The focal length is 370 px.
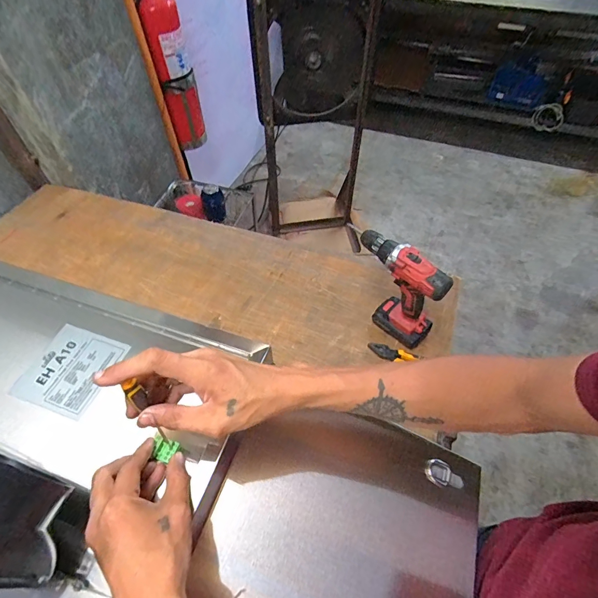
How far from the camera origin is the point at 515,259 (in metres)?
2.000

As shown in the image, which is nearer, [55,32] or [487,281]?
[55,32]

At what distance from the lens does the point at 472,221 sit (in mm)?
2193

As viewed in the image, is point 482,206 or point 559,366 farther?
point 482,206

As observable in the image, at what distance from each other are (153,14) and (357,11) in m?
0.771

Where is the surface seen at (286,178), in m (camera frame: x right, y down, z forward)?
(-0.085, -0.814, 2.476)

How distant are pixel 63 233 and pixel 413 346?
3.093 feet

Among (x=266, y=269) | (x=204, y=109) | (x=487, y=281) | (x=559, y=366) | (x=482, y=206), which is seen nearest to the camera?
(x=559, y=366)

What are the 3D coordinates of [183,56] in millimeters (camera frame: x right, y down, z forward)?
(-462, -968, 1468)

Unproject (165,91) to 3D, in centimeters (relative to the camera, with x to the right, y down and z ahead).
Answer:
(-54.9, -85.1, 151.3)

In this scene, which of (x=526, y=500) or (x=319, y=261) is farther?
(x=526, y=500)

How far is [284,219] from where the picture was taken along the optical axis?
2.302 metres

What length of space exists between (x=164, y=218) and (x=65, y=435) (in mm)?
653

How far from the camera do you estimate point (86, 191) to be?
110.8 cm

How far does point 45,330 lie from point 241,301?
392 millimetres

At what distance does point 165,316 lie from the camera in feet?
1.633

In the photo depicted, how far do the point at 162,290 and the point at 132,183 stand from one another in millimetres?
692

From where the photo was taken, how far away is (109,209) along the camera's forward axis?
1069mm

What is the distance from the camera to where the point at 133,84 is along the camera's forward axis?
1236mm

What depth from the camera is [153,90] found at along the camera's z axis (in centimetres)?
134.9

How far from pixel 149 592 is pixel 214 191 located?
1334 mm

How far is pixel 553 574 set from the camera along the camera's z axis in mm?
367

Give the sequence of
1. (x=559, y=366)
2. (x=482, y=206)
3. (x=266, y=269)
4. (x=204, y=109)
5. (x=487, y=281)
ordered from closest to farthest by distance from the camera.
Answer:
(x=559, y=366)
(x=266, y=269)
(x=487, y=281)
(x=482, y=206)
(x=204, y=109)
